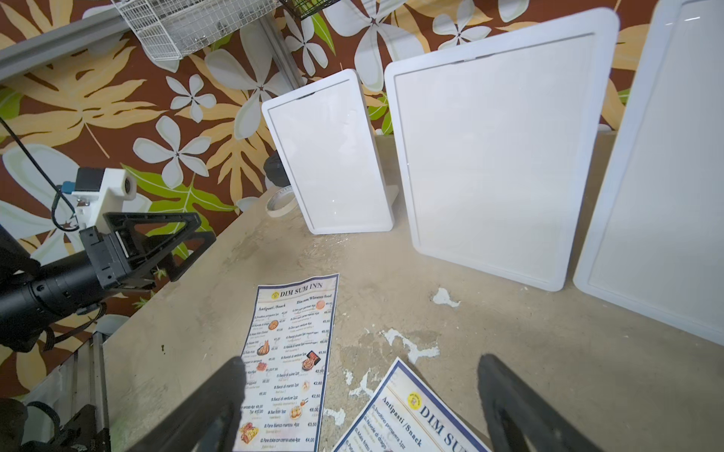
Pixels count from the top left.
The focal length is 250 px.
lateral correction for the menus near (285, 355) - left
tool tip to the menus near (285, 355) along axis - 6 in
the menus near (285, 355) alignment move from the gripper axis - left: 4 in, then down: 8 in
